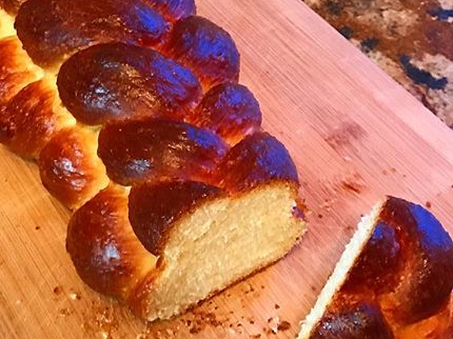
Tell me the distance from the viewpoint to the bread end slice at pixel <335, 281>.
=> ~53 centimeters
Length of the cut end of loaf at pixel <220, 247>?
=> ~9 centimeters
